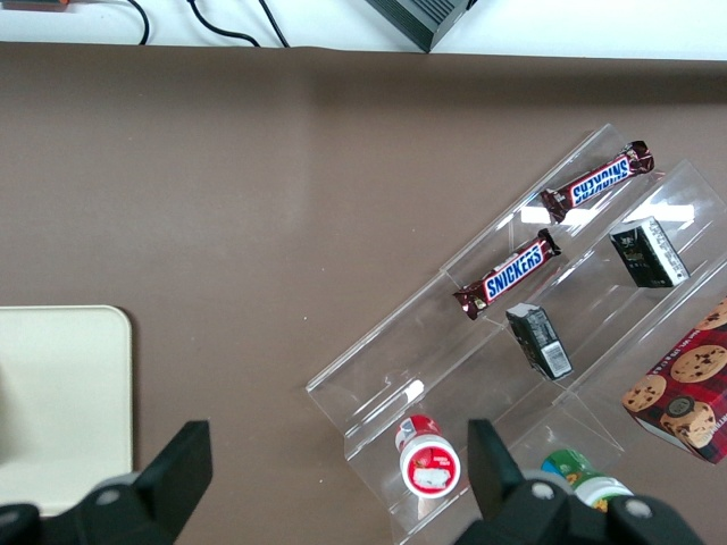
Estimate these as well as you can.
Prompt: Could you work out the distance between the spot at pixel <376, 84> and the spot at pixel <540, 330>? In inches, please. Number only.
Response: 15.3

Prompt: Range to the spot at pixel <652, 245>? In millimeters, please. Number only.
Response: 448

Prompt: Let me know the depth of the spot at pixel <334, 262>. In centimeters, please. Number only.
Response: 60.4

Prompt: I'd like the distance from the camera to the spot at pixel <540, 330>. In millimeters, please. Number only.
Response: 445

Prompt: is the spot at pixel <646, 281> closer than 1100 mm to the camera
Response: Yes.

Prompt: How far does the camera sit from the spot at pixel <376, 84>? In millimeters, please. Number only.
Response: 612

